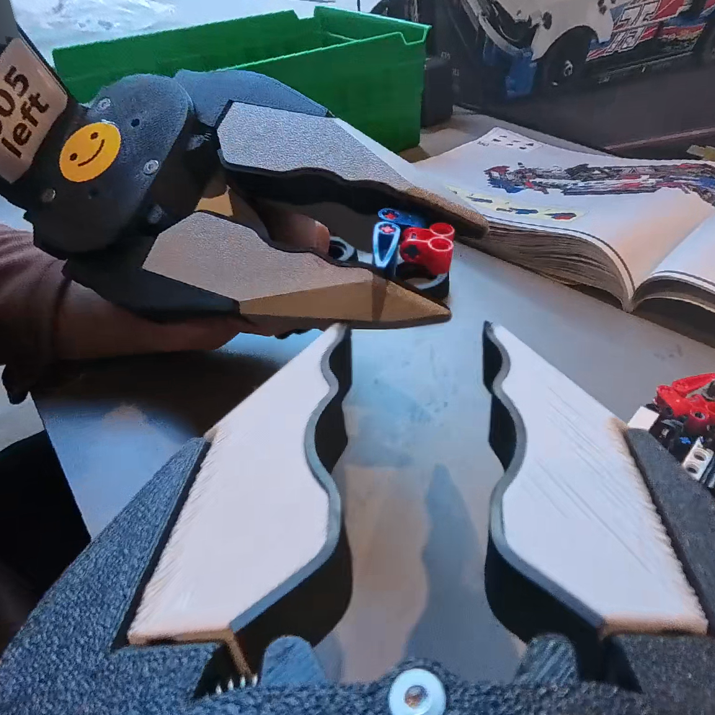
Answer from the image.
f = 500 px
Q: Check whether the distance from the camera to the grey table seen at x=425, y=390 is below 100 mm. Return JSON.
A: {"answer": false}
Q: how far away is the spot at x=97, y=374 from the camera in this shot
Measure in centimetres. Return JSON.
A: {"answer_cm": 31}
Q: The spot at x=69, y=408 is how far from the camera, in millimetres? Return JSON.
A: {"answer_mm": 289}
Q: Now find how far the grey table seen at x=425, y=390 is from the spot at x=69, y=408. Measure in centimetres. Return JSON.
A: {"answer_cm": 19}
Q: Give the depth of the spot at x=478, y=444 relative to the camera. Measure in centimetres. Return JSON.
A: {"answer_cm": 23}
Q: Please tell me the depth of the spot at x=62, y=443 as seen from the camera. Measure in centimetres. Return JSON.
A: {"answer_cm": 27}
